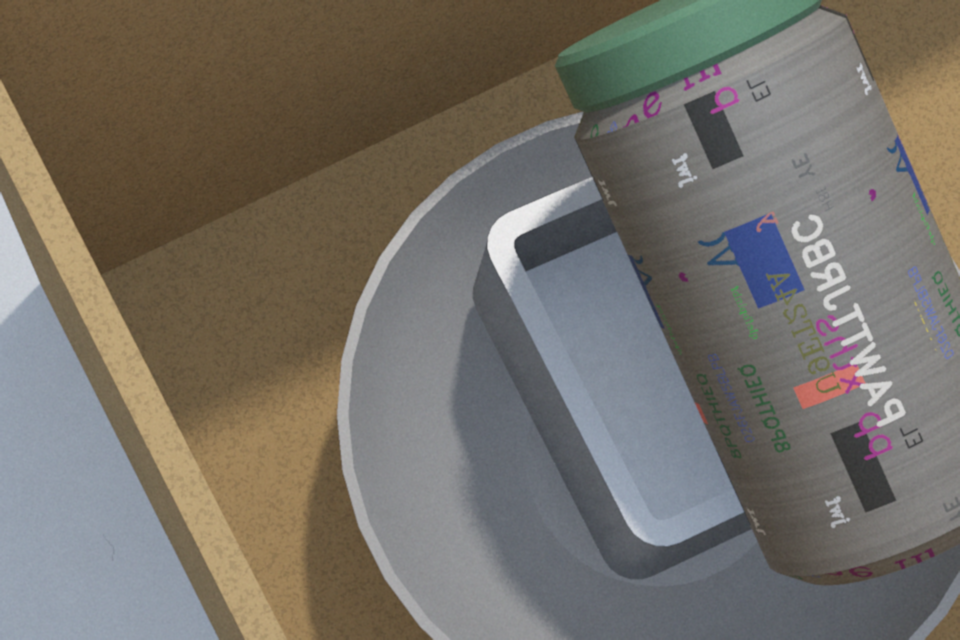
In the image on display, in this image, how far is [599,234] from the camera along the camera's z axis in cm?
69.7

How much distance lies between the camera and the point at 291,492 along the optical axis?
2.331ft

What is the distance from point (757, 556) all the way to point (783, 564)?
0.103 meters

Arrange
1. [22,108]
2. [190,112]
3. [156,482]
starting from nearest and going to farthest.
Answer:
1. [156,482]
2. [22,108]
3. [190,112]

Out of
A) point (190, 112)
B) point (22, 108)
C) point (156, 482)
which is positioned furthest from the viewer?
point (190, 112)

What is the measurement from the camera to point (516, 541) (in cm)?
70.1

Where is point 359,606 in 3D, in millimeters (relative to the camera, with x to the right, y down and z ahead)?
(-35, 82, 700)

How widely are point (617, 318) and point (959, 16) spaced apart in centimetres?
16.3

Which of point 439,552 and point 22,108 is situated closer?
point 22,108

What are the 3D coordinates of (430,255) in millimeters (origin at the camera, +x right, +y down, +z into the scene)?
(-14, -18, 692)

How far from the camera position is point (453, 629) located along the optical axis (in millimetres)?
655

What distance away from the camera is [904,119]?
754 millimetres

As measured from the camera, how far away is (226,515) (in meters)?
0.708

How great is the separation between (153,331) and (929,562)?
9.33 inches

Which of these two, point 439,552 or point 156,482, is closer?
point 156,482

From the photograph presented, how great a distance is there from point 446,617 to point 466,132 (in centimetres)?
16.6

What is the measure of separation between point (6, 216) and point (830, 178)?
0.934 ft

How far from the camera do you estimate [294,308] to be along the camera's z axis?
2.392 feet

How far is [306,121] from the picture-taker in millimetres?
706

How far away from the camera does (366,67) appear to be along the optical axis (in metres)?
0.693

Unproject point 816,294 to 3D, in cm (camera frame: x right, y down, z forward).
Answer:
(7.9, -0.6, 56.8)

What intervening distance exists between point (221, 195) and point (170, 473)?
24.6 centimetres

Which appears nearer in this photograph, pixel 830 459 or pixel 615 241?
pixel 830 459
